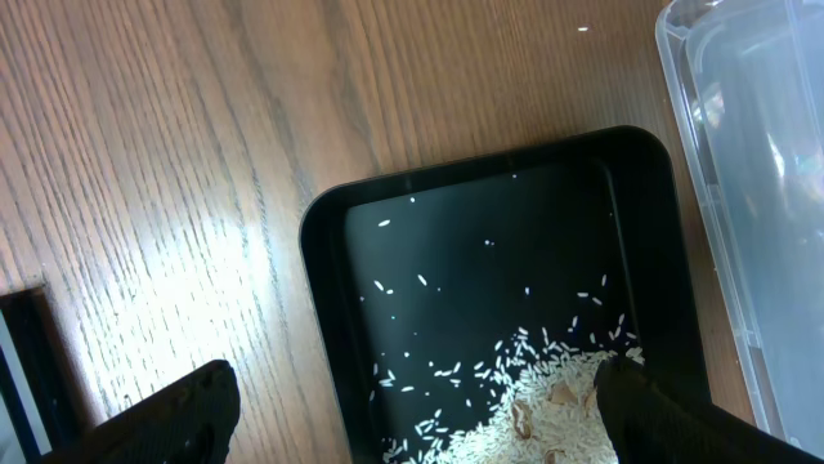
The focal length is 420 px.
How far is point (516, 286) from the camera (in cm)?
24.2
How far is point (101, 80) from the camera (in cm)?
21.8
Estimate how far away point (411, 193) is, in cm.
23.3
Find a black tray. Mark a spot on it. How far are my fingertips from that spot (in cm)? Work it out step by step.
Where the fingertips would meet: at (411, 380), depth ≈ 9.5 cm
Black tray: at (571, 201), depth ≈ 24.2 cm
Forward = object depth - fingertip depth = 24.2 - 9.5 = 14.7 cm
Right of the fingertips ≈ 9.1 cm
Down from the fingertips ≈ -5.2 cm
Distance = √(forward² + right² + down²) = √(14.7² + 9.1² + (-5.2)²) = 18.1 cm
